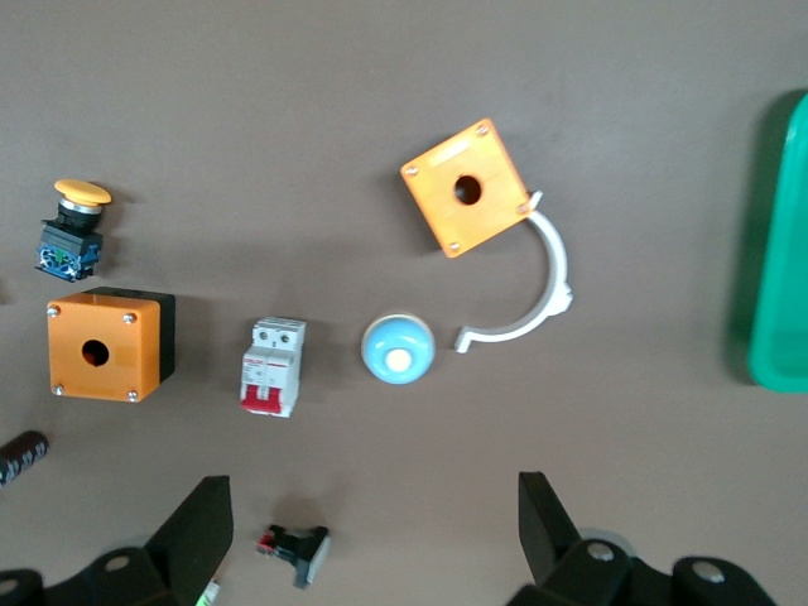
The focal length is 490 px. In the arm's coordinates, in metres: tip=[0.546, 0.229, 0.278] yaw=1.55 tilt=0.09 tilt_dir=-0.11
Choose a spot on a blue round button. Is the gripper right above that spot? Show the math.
Blue round button: pixel (397, 344)
Where the gripper would land: (394, 305)
Error right in the picture ≈ 0.003 m
Error up in the picture ≈ -0.025 m
Picture right, in the arm's axes = (cos(yaw), sin(yaw)) = (cos(1.55), sin(1.55)) = (0.021, 1.000)
Picture up, in the arm's axes = (-sin(yaw), cos(yaw)) = (-1.000, 0.021)
Move = error right × picture right + error up × picture up = 0.003 × (0.021, 1.000) + (-0.025) × (-1.000, 0.021) = (0.025, 0.002) m
Goal = tip + move = (0.546, 0.229) + (0.025, 0.002) = (0.571, 0.231) m
Distance to move = √(0.025² + 0.002²) = 0.025 m
Lined up (within 0.02 m)? 0.025 ≥ 0.02, so no
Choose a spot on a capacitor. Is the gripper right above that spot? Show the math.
Capacitor: pixel (27, 448)
Where the gripper would land: (394, 305)
Error right in the picture ≈ -0.335 m
Error up in the picture ≈ -0.121 m
Picture right, in the arm's axes = (cos(yaw), sin(yaw)) = (cos(1.55), sin(1.55)) = (0.021, 1.000)
Picture up, in the arm's axes = (-sin(yaw), cos(yaw)) = (-1.000, 0.021)
Move = error right × picture right + error up × picture up = -0.335 × (0.021, 1.000) + (-0.121) × (-1.000, 0.021) = (0.114, -0.338) m
Goal = tip + move = (0.546, 0.229) + (0.114, -0.338) = (0.660, -0.109) m
Distance to move = √(0.114² + (-0.338)²) = 0.357 m
Lined up (within 0.02 m)? 0.357 ≥ 0.02, so no
